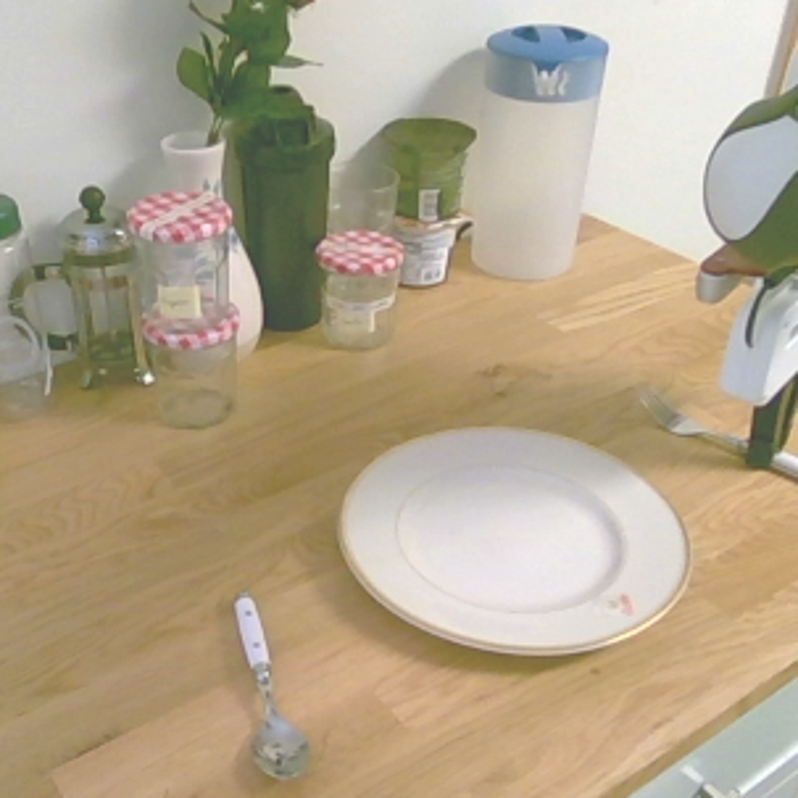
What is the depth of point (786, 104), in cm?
57.9
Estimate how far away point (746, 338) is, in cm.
71.8
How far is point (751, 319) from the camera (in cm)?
71.0
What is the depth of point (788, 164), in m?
0.580
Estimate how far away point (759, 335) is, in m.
0.720
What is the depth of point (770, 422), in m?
0.821
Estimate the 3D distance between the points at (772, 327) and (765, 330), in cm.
0.5
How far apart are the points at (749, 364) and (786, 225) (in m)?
0.154
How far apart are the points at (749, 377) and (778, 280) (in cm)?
6.9
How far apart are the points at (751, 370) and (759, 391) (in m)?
0.016
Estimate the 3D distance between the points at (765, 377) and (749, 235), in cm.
14.5
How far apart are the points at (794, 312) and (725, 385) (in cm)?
6.7
